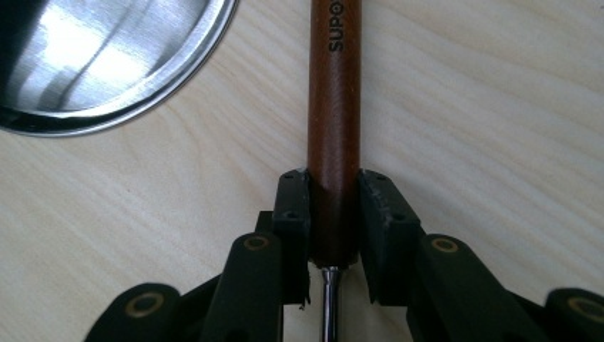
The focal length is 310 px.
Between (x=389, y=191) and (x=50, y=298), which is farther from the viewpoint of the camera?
(x=50, y=298)

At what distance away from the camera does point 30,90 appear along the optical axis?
0.127 metres

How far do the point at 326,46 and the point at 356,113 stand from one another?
0.021m

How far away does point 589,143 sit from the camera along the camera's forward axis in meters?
0.109

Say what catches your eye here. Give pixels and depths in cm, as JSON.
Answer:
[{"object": "slim reddish-brown wooden handle", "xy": [335, 107], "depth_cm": 8.7}, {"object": "thin metal shank", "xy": [326, 302], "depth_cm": 8.3}]

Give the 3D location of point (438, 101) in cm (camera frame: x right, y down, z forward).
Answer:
(5.1, -2.6, 11.5)

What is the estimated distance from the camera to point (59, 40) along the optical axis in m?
0.128

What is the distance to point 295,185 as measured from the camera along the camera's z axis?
0.278 feet

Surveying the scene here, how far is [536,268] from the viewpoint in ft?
0.350

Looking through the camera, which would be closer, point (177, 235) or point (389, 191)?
point (389, 191)

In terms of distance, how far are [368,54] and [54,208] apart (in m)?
0.138

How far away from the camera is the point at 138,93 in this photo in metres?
0.124

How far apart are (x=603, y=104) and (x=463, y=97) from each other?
0.157 feet

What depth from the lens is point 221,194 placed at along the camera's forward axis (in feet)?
0.388

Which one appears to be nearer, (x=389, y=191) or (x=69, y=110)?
(x=389, y=191)

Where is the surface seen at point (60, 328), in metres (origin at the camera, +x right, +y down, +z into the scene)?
(-0.092, 0.060, 0.118)

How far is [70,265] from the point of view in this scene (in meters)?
0.120

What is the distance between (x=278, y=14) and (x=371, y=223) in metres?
0.092
